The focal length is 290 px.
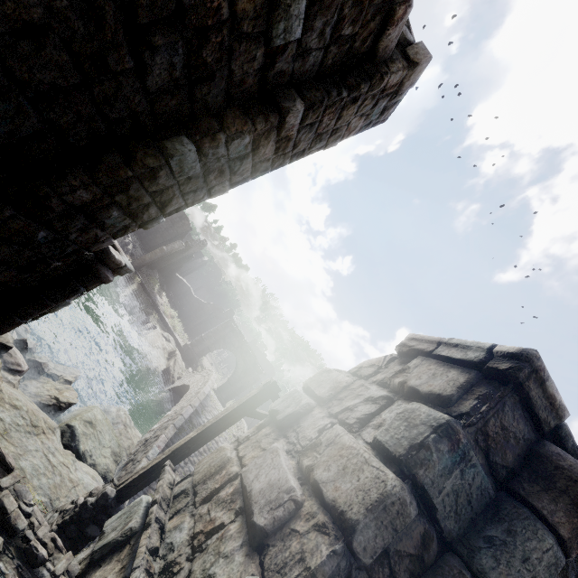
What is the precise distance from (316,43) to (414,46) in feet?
6.21

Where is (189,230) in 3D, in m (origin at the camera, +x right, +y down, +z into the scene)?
(-14.61, -8.53, 42.31)

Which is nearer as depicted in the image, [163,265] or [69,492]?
[69,492]

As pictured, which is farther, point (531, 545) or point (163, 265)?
point (163, 265)

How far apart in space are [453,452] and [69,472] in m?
8.66

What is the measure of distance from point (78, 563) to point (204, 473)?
1707mm

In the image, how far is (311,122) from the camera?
3945 millimetres

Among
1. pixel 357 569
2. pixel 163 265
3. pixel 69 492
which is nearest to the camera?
pixel 357 569

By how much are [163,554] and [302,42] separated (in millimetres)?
5332

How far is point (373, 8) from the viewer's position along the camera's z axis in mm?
3125

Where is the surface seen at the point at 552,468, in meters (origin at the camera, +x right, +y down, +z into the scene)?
(2.09, 1.42, 2.29)

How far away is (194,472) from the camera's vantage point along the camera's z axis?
12.7 feet

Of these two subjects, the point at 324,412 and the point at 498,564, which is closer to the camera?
the point at 498,564

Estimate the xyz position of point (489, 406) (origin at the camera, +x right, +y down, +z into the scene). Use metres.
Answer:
(1.65, 0.97, 2.38)

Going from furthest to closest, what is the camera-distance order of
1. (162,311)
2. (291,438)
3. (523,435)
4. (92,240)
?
(162,311) > (92,240) > (291,438) > (523,435)

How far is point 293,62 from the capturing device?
320cm

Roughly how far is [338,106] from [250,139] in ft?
4.51

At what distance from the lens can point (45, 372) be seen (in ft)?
30.5

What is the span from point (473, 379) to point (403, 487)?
4.00 feet

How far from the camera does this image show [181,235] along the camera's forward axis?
42031 mm

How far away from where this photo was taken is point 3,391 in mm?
6547

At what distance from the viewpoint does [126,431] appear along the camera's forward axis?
1191 cm

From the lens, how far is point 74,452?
8156 mm
